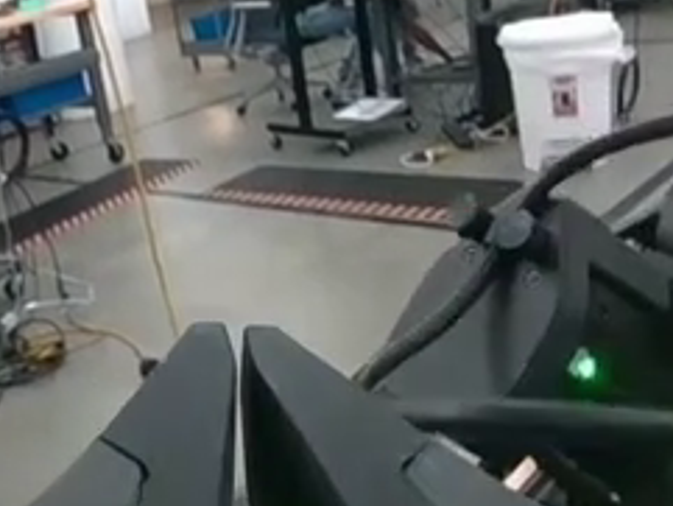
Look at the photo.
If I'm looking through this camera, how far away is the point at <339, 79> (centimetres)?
522.2 cm
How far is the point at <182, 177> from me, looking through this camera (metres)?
4.582 m
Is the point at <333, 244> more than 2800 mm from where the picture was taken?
Yes
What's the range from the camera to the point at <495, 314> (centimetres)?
26.7 cm
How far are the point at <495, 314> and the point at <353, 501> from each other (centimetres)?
20.4 cm
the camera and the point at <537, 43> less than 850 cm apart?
Yes
